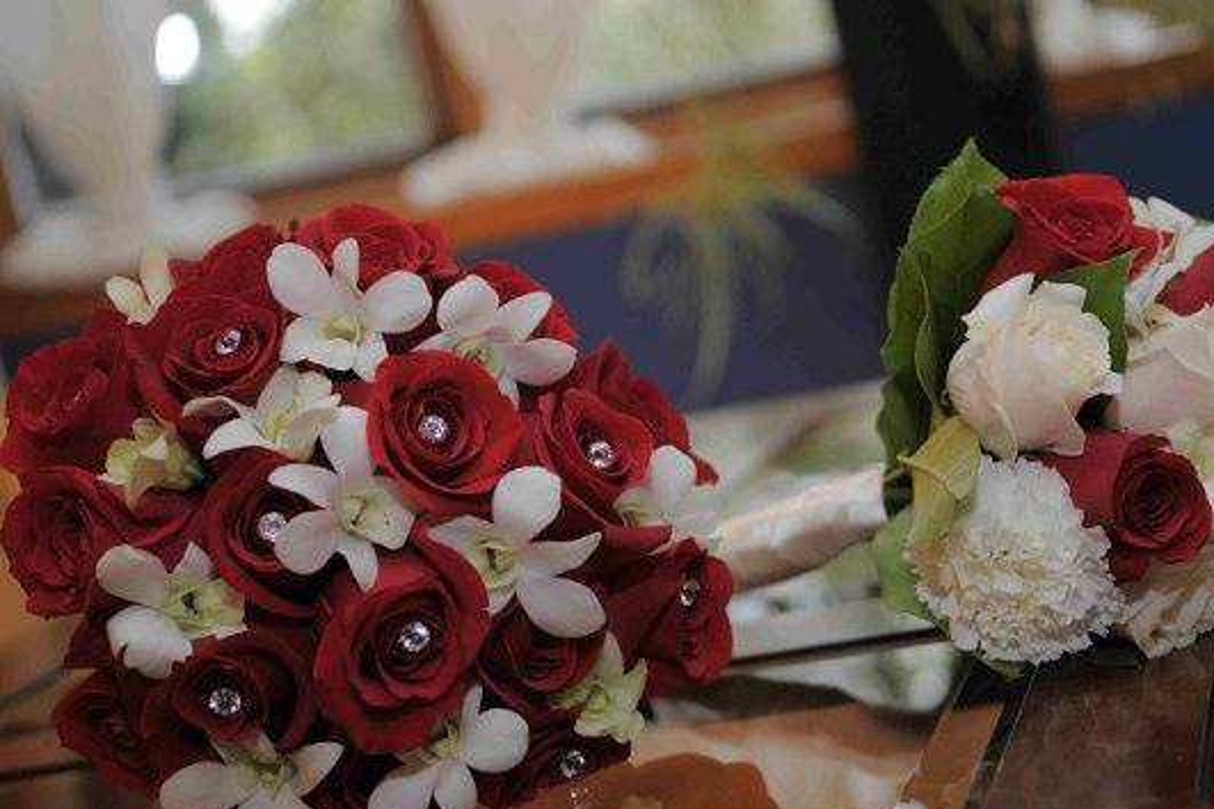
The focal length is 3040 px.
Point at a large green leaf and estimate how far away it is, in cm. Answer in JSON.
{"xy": [933, 302], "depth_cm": 101.0}
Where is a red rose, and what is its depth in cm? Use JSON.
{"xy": [401, 645], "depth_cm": 92.7}
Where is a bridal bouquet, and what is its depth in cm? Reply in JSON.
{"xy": [1084, 419], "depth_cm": 100.7}
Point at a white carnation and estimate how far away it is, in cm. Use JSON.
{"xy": [1020, 570], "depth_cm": 97.5}
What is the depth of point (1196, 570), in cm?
99.0
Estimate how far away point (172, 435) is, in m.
0.959
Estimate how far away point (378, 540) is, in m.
0.930
